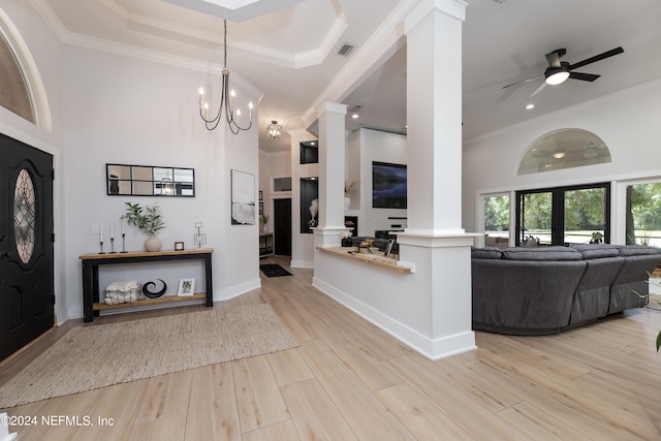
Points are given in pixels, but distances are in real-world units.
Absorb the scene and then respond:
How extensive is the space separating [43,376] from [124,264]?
1.62 m

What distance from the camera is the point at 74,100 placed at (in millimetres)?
3189

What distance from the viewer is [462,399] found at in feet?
5.64

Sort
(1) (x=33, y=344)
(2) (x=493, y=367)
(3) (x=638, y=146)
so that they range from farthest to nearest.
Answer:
(3) (x=638, y=146), (1) (x=33, y=344), (2) (x=493, y=367)

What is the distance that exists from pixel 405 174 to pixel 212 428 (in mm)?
6349

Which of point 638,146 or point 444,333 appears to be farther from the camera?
point 638,146

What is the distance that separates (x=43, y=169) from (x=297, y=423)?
11.5 ft

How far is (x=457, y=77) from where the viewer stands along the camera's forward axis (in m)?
2.34

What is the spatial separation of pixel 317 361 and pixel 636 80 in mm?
6433

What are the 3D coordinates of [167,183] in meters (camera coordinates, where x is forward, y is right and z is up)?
(3.60, -2.22, 0.51)

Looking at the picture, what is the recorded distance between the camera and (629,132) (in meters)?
4.62

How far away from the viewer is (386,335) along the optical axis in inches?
105

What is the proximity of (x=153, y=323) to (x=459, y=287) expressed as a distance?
323cm

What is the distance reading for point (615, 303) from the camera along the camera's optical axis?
3031 mm

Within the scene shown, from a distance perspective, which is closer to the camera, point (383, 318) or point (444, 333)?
point (444, 333)

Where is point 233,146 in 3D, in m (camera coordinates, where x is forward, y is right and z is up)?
(4.04, -1.48, 1.14)

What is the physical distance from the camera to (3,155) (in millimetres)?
2213

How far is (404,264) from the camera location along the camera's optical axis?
2525mm

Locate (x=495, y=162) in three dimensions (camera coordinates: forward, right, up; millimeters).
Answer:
(6762, 4222, 1482)

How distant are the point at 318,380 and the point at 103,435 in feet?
4.09

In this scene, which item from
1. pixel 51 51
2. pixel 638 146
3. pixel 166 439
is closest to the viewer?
pixel 166 439

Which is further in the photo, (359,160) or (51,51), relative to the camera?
(359,160)

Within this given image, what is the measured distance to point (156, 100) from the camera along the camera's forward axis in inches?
140
